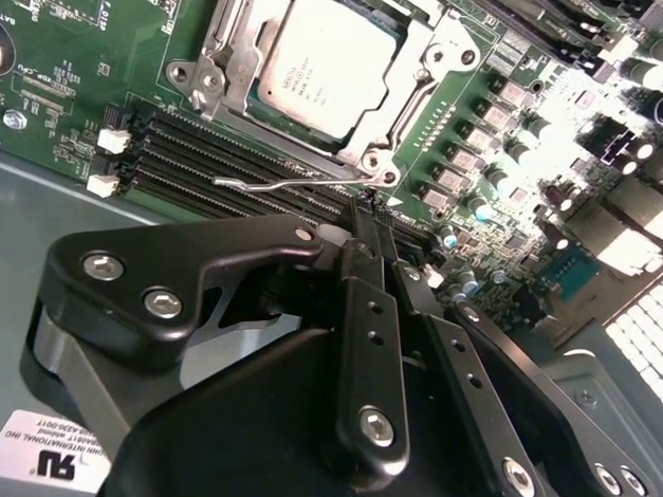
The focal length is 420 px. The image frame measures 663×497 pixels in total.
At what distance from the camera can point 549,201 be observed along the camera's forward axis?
196 mm

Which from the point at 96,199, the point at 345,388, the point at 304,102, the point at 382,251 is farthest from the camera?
the point at 96,199

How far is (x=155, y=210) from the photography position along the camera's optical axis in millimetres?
189

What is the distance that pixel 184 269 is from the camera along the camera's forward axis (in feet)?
0.266

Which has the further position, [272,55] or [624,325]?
[624,325]

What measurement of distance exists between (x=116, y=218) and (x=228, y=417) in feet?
0.474

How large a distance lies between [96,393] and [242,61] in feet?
0.404

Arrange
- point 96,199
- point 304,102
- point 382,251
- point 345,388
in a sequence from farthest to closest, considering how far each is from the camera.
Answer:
point 96,199, point 304,102, point 382,251, point 345,388

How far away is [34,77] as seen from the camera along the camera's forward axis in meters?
0.156

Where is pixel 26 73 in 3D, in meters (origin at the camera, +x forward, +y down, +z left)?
(0.155, -0.066, 0.114)

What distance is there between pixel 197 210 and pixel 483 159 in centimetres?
12.9

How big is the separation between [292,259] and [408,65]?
0.305ft

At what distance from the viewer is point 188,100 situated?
16.3cm

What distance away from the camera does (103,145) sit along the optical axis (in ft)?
0.500

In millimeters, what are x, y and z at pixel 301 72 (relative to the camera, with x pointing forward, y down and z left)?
(152, -64, 11)

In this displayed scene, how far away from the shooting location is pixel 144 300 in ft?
0.231

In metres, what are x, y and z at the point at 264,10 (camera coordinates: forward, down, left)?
(0.141, -0.081, 0.023)

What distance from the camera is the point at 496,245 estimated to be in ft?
0.685

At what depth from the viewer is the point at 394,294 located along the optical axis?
0.116m

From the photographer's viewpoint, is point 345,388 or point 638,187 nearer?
point 345,388

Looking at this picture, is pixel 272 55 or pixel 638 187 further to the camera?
pixel 638 187

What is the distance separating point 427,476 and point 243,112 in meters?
0.139

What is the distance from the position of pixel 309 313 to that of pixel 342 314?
0.077 ft
